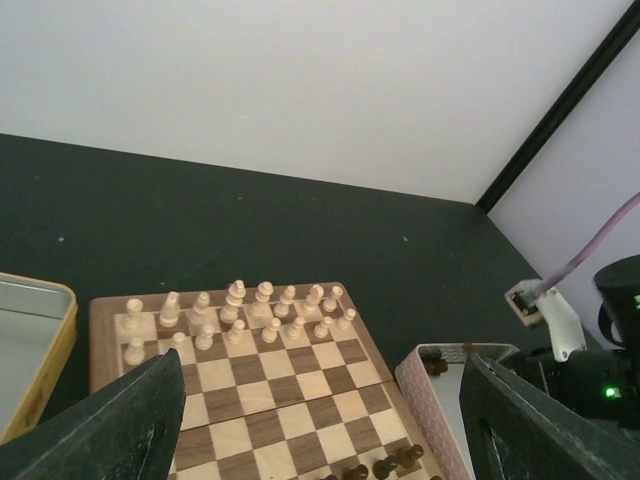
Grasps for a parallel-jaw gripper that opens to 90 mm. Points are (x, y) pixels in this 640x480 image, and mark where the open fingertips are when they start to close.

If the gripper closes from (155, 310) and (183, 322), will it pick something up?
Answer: Yes

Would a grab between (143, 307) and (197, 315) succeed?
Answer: No

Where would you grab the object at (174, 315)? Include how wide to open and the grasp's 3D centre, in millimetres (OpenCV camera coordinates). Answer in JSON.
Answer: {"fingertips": [[155, 323], [181, 307]], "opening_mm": 30, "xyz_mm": [-146, 70, 374]}

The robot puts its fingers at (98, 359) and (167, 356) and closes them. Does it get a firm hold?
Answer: Yes

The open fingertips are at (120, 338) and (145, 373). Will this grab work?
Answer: Yes

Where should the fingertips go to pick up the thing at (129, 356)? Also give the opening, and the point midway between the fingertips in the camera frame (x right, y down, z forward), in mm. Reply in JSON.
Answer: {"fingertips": [[109, 361], [158, 350]], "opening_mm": 40, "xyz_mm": [-162, 97, 336]}

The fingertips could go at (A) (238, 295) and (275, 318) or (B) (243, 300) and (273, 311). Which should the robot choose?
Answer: B

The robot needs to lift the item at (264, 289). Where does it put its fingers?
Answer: [[245, 301], [272, 309]]

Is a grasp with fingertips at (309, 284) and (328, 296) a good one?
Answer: No

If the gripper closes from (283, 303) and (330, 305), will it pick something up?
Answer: No

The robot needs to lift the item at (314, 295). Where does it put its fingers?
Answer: [[291, 299], [328, 308]]

